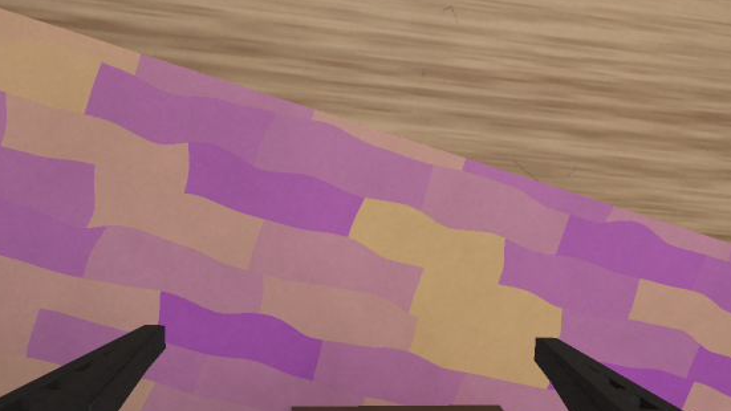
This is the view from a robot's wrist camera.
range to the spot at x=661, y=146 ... 0.220 m.
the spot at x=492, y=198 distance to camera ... 0.212 m.
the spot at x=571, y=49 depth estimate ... 0.207 m.
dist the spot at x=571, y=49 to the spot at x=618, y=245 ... 0.077 m.
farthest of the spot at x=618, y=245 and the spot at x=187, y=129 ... The spot at x=618, y=245.
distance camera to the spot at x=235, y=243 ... 0.201 m.
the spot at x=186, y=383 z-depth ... 0.208 m.
